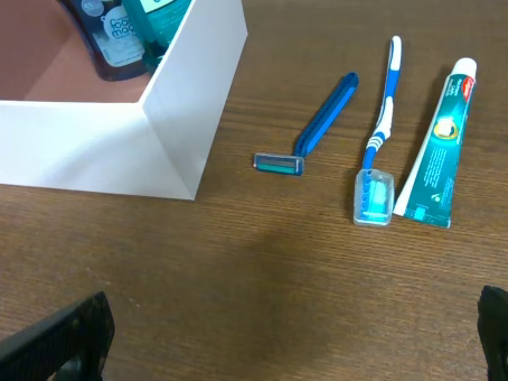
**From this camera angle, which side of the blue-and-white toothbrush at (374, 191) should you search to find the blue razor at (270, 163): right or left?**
left

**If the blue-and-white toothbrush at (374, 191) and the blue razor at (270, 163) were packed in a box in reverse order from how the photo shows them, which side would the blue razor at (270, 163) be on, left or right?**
right

